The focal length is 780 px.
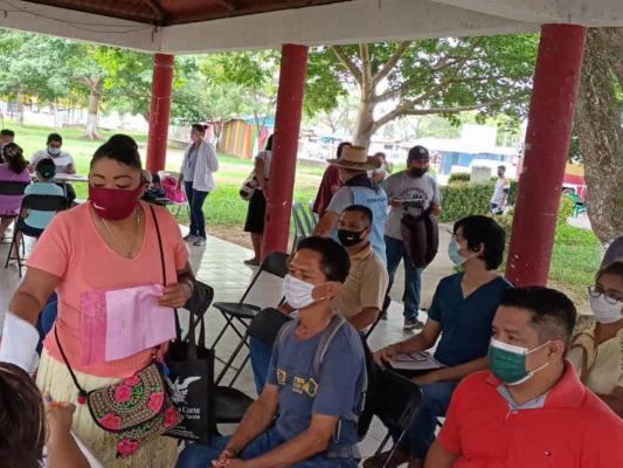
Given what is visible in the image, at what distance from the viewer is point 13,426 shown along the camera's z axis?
1.24m

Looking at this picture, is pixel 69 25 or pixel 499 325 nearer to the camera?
pixel 499 325

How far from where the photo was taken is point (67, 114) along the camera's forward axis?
133 feet

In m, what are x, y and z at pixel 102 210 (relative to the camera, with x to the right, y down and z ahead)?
(-0.62, -0.07, 2.27)

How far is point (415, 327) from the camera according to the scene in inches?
279

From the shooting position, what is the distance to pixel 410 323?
7.11m

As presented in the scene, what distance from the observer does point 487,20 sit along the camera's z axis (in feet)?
21.1

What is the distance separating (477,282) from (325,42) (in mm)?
5106

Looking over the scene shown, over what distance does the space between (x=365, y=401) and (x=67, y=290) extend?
1.36 metres

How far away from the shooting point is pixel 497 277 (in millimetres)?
3794

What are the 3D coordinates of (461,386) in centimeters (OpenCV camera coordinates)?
(48, 49, 257)

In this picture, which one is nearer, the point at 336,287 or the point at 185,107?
the point at 336,287

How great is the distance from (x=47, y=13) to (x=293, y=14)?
368cm

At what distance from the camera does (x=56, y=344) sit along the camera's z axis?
2242mm

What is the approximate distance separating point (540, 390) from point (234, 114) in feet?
123

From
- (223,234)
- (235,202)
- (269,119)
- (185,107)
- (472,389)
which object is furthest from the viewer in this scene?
(269,119)

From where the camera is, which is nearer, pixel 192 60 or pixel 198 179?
pixel 198 179

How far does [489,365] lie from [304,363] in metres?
0.64

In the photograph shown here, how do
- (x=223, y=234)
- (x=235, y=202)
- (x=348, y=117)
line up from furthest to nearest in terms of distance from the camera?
(x=348, y=117), (x=235, y=202), (x=223, y=234)

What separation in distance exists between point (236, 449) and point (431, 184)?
481cm

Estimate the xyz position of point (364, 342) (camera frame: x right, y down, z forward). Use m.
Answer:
(0.21, 0.44, 3.20)

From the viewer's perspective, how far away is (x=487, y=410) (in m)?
2.48

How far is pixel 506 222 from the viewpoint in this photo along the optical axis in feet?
55.7
